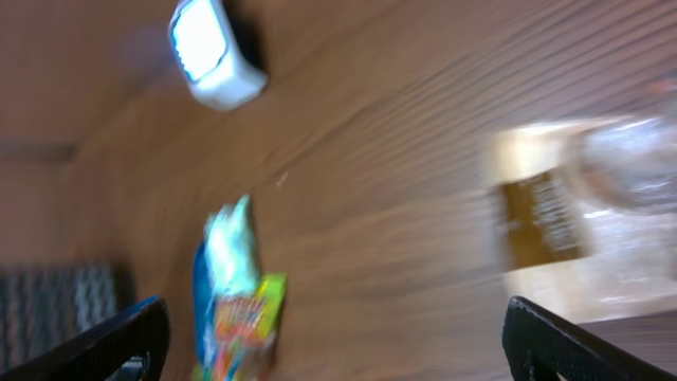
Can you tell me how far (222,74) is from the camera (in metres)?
0.443

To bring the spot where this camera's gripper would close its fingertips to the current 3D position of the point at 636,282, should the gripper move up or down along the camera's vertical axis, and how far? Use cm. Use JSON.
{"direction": "down", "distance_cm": 3.3}

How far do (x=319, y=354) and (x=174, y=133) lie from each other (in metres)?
0.455

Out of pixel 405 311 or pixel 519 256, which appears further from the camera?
pixel 405 311

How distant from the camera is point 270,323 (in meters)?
0.445

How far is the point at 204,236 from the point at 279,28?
1.118 ft

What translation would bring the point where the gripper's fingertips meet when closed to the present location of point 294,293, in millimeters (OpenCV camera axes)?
(-53, 101, 350)

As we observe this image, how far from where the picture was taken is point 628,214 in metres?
0.252

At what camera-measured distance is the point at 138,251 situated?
69.4 cm

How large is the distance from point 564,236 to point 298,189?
0.945 ft

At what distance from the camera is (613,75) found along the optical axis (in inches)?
10.17

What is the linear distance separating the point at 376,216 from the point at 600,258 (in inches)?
7.79

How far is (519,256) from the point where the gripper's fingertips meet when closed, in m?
0.256

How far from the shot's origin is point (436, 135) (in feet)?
1.108

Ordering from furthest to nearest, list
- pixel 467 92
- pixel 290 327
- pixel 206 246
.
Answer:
pixel 206 246 → pixel 290 327 → pixel 467 92

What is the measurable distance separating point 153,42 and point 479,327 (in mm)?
659

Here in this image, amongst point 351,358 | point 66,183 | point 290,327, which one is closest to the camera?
point 351,358

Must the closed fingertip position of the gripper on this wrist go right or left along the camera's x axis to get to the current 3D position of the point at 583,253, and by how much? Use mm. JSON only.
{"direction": "right", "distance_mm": 195}

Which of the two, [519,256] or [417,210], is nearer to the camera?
[519,256]

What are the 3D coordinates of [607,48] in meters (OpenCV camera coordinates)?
(0.209, -0.108, 0.260)

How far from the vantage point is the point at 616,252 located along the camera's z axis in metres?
0.256

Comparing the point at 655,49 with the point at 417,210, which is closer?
the point at 655,49

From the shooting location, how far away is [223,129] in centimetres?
53.5

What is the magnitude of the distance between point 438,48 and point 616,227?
0.710 ft

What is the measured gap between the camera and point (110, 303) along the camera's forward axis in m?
0.643

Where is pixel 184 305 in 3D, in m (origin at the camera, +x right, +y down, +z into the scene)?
(-0.262, 0.202, 0.593)

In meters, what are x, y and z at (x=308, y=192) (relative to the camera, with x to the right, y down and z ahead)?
(-0.034, 0.004, 0.432)
